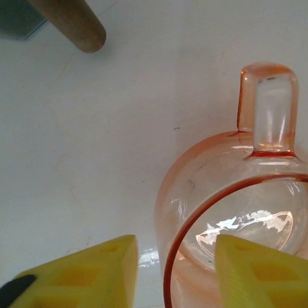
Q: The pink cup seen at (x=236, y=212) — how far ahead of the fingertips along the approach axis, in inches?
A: Roughly 2.4in.
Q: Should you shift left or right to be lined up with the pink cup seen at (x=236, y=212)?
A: It's right for the pink cup seen at (x=236, y=212).
